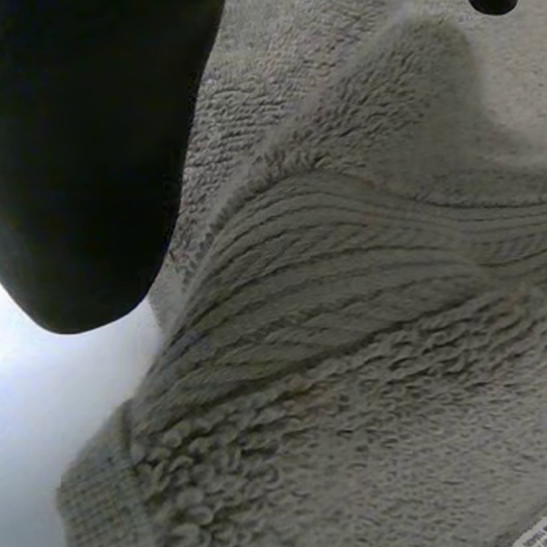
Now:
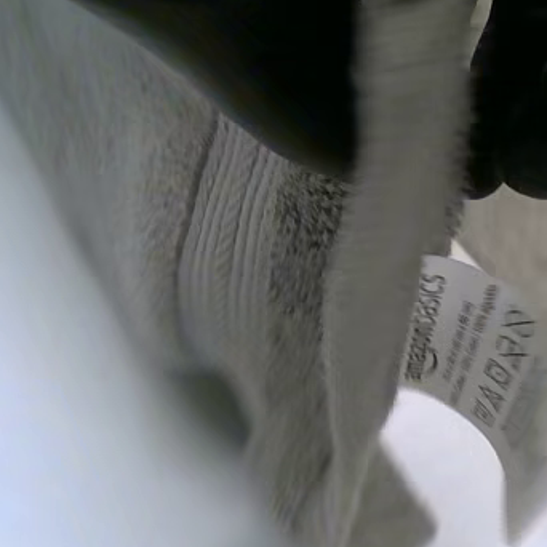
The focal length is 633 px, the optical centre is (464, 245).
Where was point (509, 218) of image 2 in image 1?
out of view
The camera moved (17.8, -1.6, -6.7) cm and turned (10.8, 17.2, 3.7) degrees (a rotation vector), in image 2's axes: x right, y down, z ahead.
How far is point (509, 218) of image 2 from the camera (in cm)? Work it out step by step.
In image 1: out of view, so can't triangulate
Depth by eye ≈ 72.1 cm
